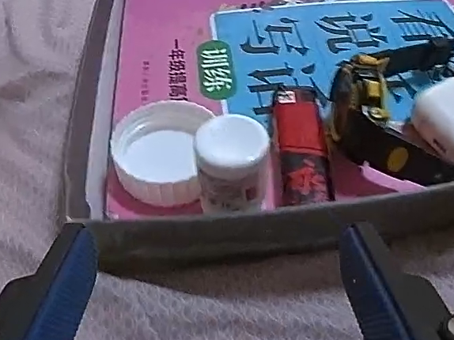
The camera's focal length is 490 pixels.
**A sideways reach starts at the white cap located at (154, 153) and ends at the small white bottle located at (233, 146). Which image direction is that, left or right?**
right

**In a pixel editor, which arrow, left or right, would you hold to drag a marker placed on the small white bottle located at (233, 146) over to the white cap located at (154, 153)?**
left

